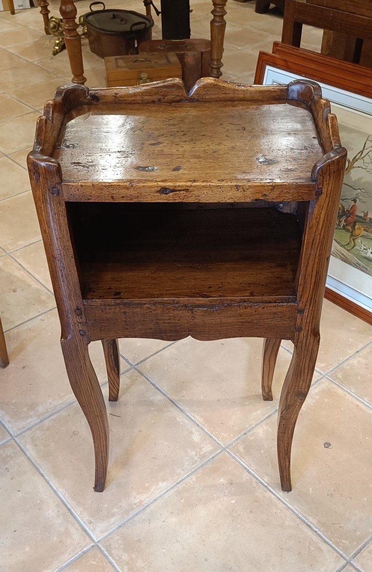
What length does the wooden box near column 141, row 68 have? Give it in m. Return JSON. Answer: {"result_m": 0.28}
